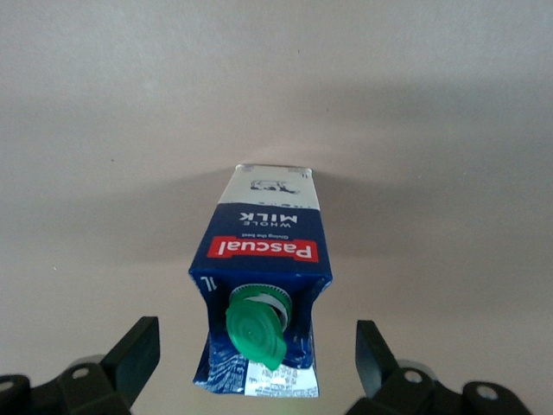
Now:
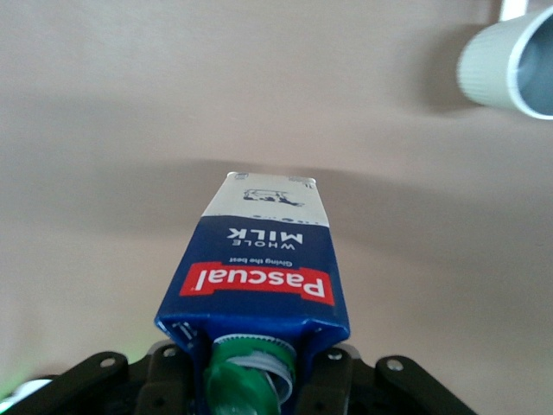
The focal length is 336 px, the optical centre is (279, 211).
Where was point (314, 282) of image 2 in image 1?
moved
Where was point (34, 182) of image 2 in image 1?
hidden
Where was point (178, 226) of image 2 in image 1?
[389, 288]
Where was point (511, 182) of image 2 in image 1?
out of view
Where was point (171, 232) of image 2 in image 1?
[381, 295]
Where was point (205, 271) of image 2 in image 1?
moved
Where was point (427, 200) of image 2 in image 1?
out of view
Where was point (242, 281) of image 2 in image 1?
moved
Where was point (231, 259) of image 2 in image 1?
moved
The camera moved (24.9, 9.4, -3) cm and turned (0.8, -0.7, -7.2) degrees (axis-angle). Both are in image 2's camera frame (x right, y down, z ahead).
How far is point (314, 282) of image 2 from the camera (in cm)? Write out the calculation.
Same point in image 1: it moved, so can't triangulate
Estimated depth ≈ 13.5 cm
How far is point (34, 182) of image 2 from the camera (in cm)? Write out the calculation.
Same point in image 1: hidden, so can't triangulate
Estimated depth ≈ 40.8 cm
